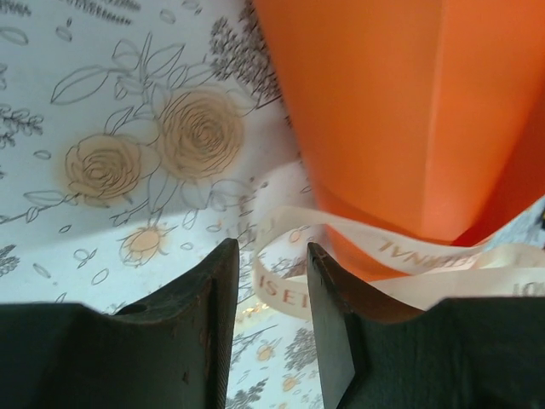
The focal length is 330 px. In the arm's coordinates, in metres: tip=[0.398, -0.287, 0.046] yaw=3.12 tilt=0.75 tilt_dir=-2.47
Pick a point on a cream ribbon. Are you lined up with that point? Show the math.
Cream ribbon: pixel (509, 270)
Going straight down, the gripper lands at: (236, 220)
Gap right in the image ≈ 0.102 m
Gap up in the image ≈ -0.020 m
Image right, in the arm's axes = (cos(yaw), sin(yaw)) = (cos(3.12), sin(3.12)) = (-1.000, 0.022)
Image up, in the arm's axes = (-sin(yaw), cos(yaw)) = (-0.022, -1.000)
Move = gap right × image right + gap up × image up = 0.102 × (-1.000, 0.022) + (-0.020) × (-0.022, -1.000) = (-0.102, 0.022) m
Goal = tip + move = (0.398, -0.287) + (-0.102, 0.022) = (0.296, -0.265) m
Length of the move = √((-0.102)² + 0.022²) = 0.104 m
Lined up (within 0.02 m)? 0.104 ≥ 0.02, so no
